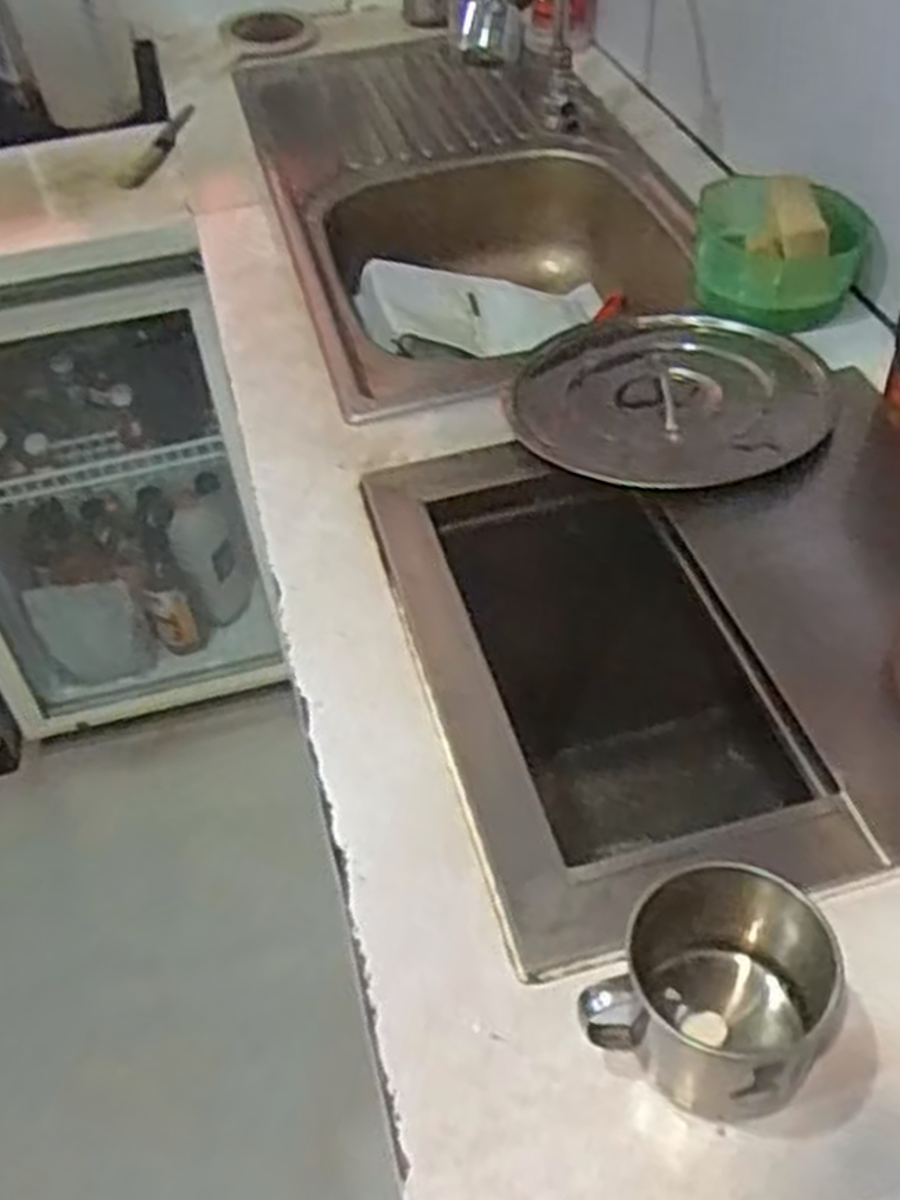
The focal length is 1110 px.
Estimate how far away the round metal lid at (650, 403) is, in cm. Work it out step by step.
Endpoints: (505, 403), (838, 403)
Actual span: about 28.0 cm
Apparent span = 838 - 505 = 333 px
Distance from the camera = focal length * actual span / apparent span = 1110 * 28.0 / 333 = 93.3 cm
